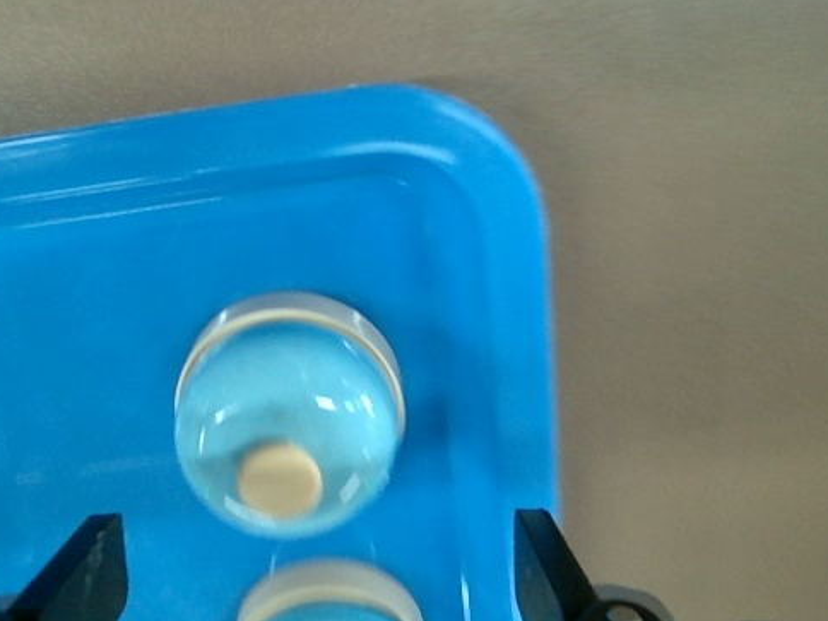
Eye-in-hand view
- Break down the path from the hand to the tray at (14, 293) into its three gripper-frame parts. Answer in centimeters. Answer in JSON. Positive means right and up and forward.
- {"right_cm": -8.7, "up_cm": 5.4, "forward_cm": 2.8}
